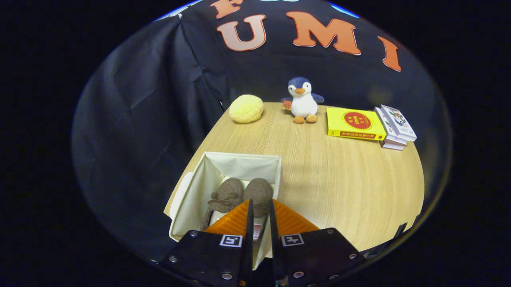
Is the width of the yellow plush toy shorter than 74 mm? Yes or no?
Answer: No.
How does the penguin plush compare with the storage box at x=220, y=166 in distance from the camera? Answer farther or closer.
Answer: farther
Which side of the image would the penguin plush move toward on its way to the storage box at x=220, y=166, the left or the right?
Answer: left
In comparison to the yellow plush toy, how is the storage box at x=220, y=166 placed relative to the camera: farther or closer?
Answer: closer
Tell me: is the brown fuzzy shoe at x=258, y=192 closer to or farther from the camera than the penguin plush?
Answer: closer
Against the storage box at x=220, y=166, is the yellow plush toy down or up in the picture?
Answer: up
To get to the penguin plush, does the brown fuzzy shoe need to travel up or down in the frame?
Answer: up
